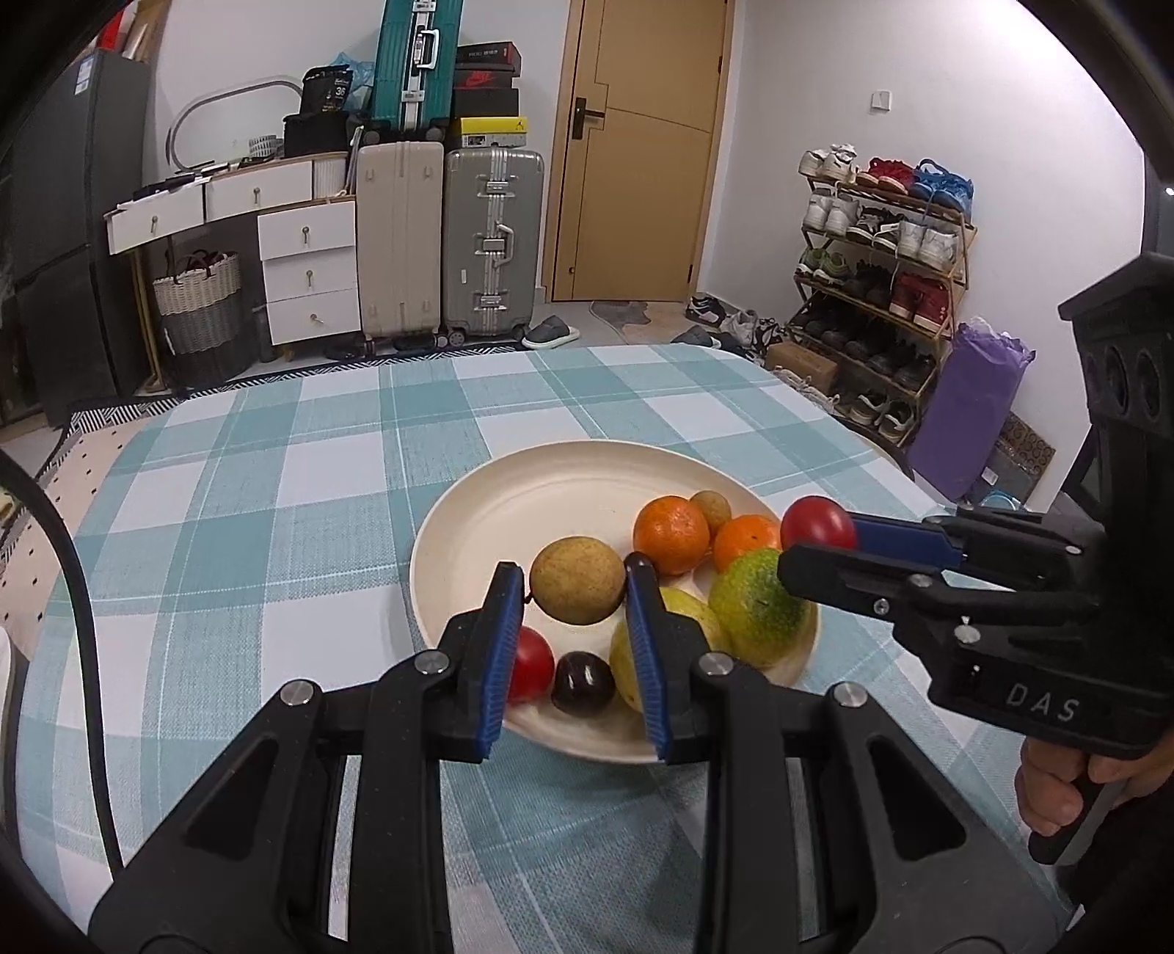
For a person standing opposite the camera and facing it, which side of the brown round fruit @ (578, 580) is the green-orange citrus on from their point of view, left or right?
Left.
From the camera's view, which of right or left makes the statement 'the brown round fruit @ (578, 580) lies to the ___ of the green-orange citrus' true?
Left.
